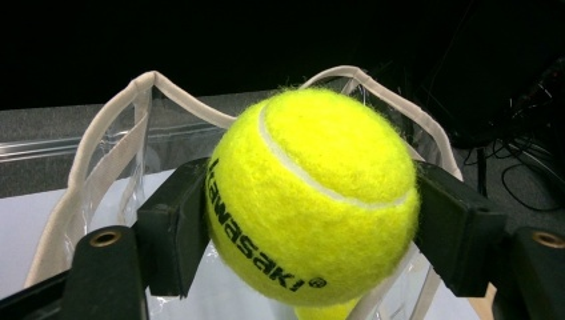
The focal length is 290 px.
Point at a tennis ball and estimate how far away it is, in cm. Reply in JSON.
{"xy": [312, 200], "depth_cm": 6.6}
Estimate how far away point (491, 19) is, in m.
1.137
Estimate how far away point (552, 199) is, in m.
1.322
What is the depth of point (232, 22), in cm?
101.8
